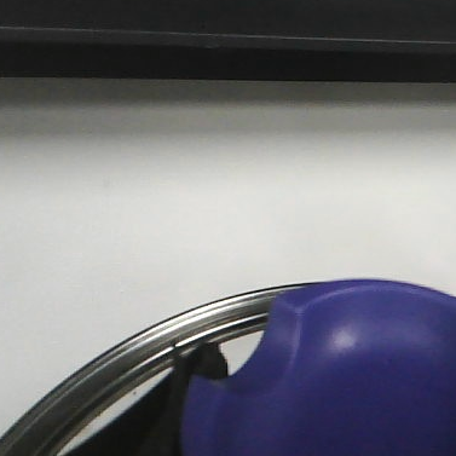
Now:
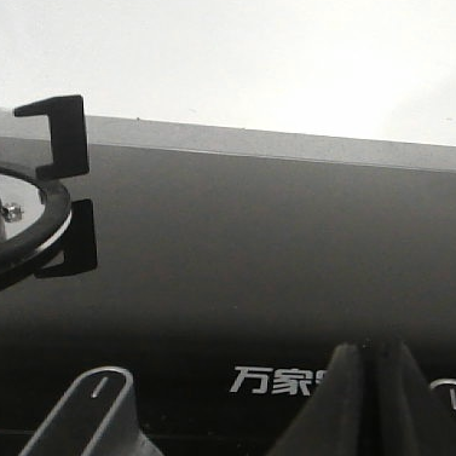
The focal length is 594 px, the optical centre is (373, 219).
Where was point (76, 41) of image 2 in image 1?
out of view
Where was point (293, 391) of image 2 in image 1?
out of view
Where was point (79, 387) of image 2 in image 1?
out of view
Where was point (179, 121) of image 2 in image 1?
out of view
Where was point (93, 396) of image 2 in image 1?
out of view
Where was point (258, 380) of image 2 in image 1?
out of view
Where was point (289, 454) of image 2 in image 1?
on the gripper
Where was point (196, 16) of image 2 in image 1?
out of view
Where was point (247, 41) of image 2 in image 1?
out of view
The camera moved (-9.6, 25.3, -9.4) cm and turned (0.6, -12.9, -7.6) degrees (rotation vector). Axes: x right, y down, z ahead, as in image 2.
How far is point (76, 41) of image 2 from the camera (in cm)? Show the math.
In image 1: out of view, so can't triangulate
Depth ≈ 51.9 cm
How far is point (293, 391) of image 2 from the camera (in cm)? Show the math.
In image 1: out of view, so can't triangulate
Depth ≈ 23.4 cm
